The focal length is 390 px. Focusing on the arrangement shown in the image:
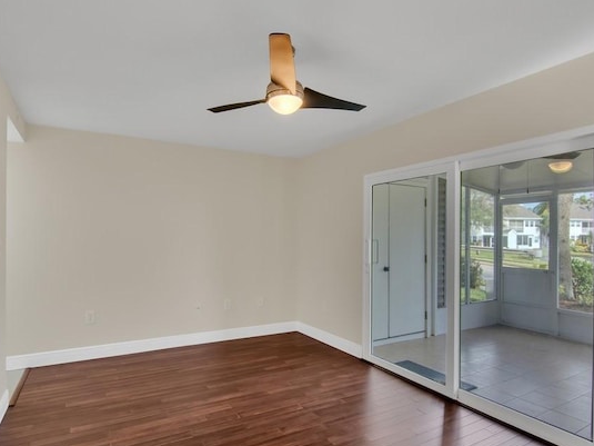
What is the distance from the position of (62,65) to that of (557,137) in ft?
10.8

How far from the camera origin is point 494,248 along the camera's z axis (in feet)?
10.0

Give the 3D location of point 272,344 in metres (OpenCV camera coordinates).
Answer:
(-0.30, 1.51, 4.76)

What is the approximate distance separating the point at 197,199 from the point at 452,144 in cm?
301

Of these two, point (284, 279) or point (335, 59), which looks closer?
point (335, 59)

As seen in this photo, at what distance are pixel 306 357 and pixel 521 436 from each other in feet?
7.20

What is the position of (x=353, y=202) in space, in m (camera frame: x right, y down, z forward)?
(0.65, -0.22, 4.44)

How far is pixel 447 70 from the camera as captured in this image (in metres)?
2.64

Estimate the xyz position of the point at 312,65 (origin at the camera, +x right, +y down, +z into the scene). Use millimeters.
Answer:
(103, -1029, 2575)

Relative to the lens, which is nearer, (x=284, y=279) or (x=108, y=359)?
(x=108, y=359)

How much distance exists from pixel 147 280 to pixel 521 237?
3.82m

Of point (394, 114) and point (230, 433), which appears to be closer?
point (230, 433)

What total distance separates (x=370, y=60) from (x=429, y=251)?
7.09ft

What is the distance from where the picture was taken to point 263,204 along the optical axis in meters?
5.30

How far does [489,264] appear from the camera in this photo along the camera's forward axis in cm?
308

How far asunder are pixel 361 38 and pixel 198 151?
10.1 ft

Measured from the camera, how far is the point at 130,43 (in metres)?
2.33

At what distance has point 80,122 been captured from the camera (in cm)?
393

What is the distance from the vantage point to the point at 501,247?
3002 millimetres

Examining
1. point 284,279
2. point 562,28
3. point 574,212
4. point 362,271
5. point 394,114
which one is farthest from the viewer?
point 284,279

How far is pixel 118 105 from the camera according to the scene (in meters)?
3.39

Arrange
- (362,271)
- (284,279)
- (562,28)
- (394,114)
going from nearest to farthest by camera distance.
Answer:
(562,28) < (394,114) < (362,271) < (284,279)

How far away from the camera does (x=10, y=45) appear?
2.38 metres
